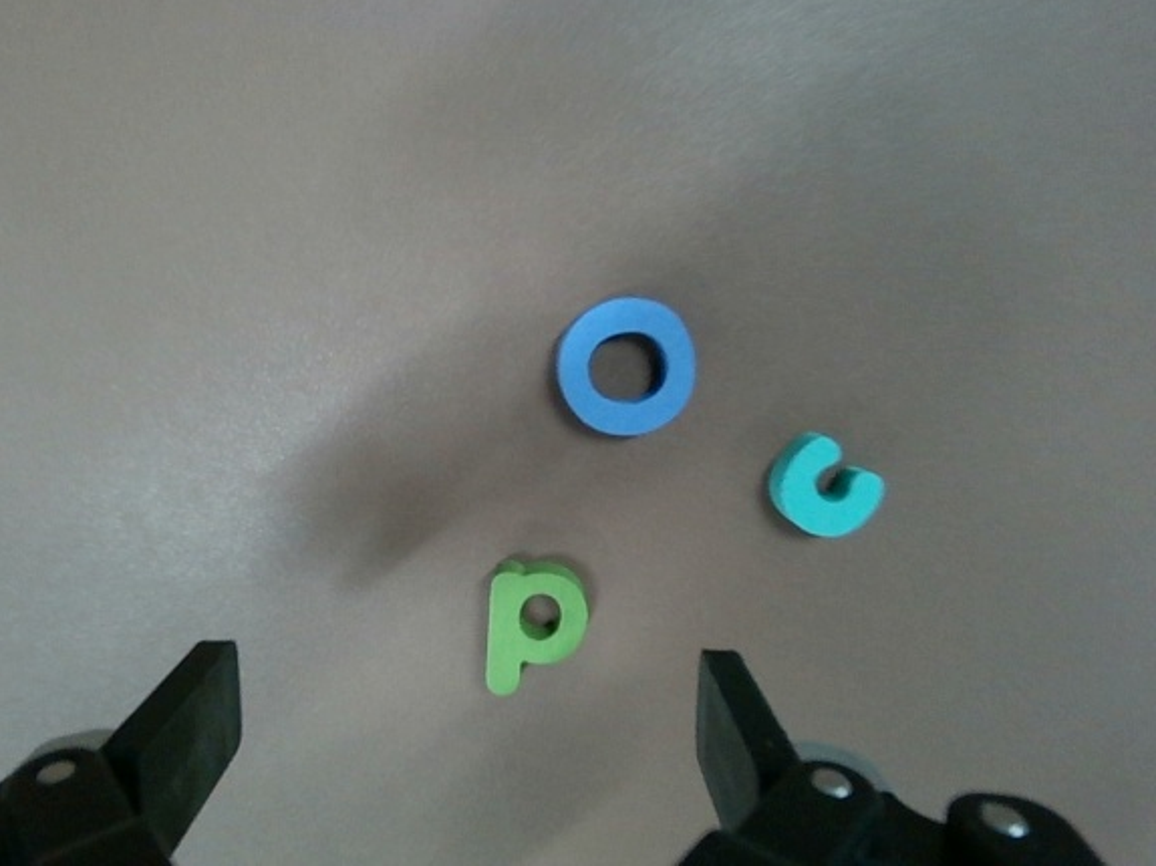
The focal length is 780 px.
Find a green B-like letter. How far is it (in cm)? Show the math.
Pixel: (522, 643)
Opposite edges: (490, 626), (585, 631)
Apparent span = sqrt((585 - 490)**2 + (631 - 626)**2) = 95 px
Real span ~ 2.4 cm
Depth = focal length * real span / apparent span = 780 * 2.4 / 95 = 19.7 cm
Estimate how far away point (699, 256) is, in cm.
18.9
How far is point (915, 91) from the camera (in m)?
0.185
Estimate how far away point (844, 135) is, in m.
0.186
